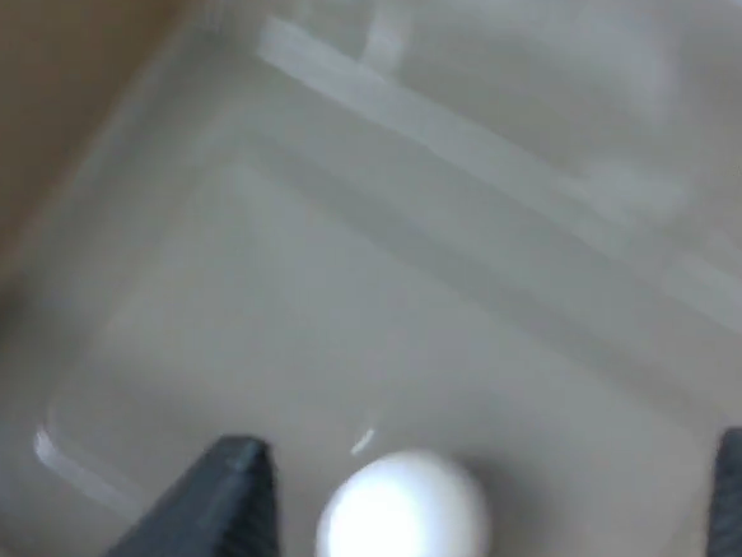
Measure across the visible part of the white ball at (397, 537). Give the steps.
Actual size ~ 4.4 cm
Endpoints: (317, 537), (489, 537)
Apparent size = 489 - 317 = 172 px
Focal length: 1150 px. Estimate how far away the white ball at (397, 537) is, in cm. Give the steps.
Depth = focal length * actual size / apparent size = 1150 * 4.4 / 172 = 29.4 cm
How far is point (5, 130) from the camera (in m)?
0.321
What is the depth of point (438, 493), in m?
0.290
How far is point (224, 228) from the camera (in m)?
0.348
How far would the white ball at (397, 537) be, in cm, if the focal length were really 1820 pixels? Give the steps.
Depth = focal length * actual size / apparent size = 1820 * 4.4 / 172 = 46.6 cm
